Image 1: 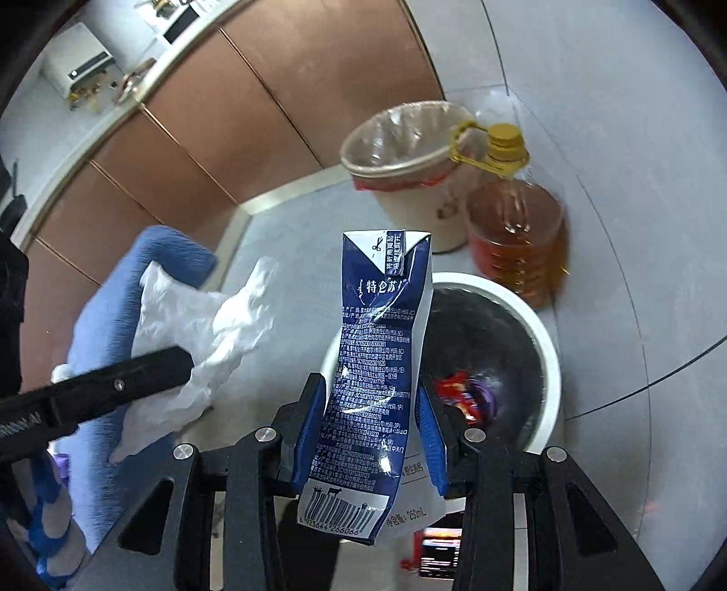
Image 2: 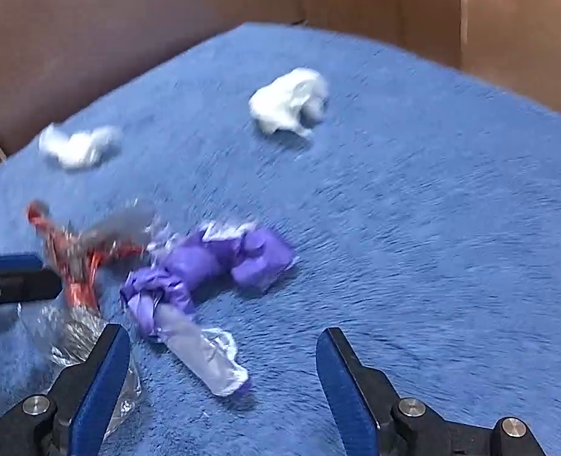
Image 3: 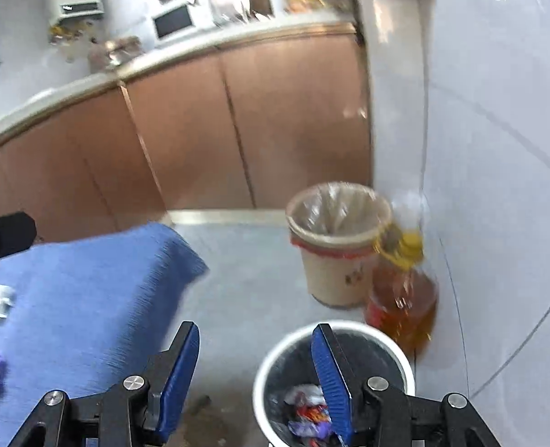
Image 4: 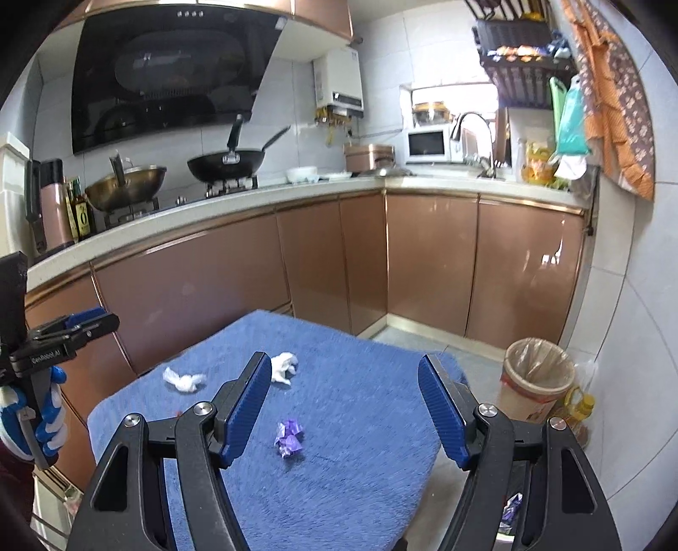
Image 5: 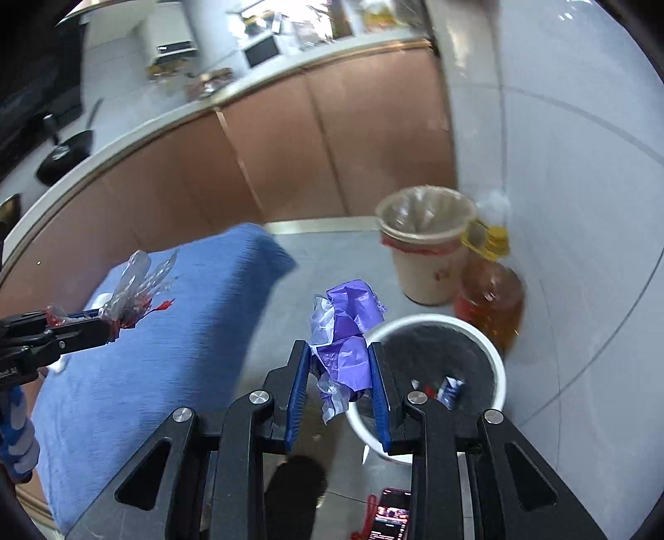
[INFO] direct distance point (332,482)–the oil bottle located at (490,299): 21 inches
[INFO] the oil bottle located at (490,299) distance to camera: 18 inches
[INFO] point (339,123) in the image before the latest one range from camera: 60 inches
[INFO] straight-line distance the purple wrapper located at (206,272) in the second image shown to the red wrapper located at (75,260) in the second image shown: 3 inches
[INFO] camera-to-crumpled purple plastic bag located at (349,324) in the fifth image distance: 4 inches
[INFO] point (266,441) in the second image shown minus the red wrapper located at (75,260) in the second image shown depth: -2 inches
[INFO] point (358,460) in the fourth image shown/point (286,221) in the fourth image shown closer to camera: point (358,460) in the fourth image shown
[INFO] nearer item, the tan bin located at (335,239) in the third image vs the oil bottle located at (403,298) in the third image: the oil bottle
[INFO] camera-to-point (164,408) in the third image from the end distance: 2 inches
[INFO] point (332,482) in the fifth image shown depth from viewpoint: 18 inches
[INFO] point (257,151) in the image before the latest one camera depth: 32 inches
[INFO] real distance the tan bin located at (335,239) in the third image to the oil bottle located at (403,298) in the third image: 8 inches
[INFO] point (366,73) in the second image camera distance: 14 inches
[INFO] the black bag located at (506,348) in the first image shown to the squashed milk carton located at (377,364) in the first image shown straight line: 10 inches
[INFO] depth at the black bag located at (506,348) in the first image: 12 inches
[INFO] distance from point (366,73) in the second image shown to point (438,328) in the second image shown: 11 inches
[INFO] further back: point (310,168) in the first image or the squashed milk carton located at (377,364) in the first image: point (310,168) in the first image
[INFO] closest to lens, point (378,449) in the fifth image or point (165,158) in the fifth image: point (378,449) in the fifth image
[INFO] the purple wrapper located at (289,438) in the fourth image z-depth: 13 inches
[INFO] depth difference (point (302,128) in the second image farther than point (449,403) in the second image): 6 inches
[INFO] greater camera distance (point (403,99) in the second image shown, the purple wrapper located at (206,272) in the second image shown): point (403,99) in the second image shown
